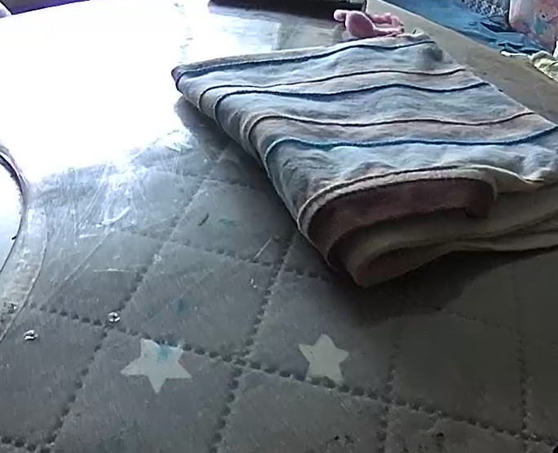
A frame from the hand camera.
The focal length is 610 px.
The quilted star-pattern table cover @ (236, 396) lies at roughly twenty centimetres from the camera.
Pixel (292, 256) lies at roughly twenty-six centimetres from the camera.
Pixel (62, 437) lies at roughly eighteen centimetres from the camera.
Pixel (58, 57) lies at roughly forty-six centimetres from the camera.
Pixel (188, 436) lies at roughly eighteen centimetres from the camera.
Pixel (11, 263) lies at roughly twenty-five centimetres from the camera.
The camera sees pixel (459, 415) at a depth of twenty centimetres.
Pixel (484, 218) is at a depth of twenty-seven centimetres.
